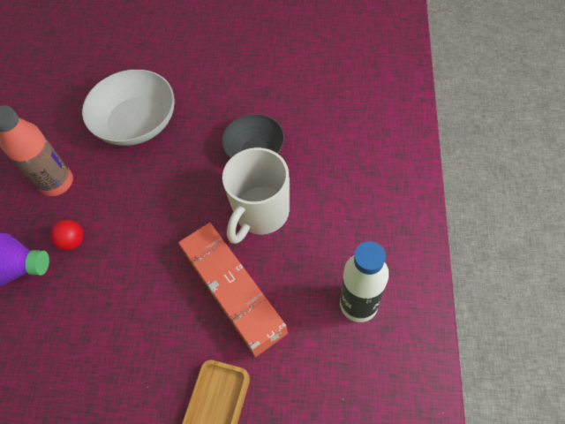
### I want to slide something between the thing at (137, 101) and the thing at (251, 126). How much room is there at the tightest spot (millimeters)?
82

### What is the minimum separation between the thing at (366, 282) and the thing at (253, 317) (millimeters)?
71

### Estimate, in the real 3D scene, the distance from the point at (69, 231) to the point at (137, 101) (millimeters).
242

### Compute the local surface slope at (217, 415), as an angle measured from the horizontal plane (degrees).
0

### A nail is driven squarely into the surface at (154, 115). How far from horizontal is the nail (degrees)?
90

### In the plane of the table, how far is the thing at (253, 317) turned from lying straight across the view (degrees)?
54

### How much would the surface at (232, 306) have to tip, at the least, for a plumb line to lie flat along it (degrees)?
90

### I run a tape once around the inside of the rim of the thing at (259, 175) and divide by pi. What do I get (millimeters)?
74

